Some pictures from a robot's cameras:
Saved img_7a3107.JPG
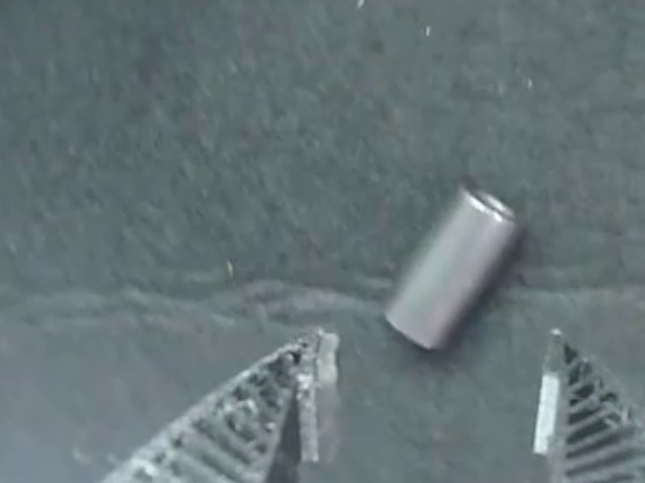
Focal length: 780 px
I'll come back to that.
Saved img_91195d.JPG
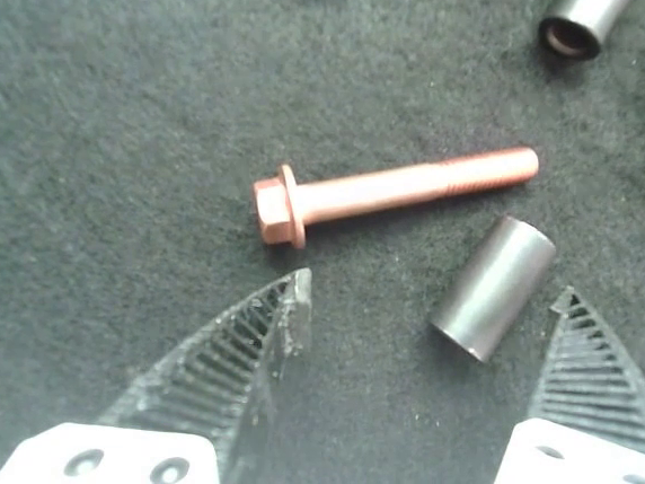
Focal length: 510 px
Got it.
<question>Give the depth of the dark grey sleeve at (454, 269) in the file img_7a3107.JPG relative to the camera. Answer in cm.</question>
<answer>17.6</answer>
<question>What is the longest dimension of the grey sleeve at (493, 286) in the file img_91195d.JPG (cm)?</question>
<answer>3.9</answer>
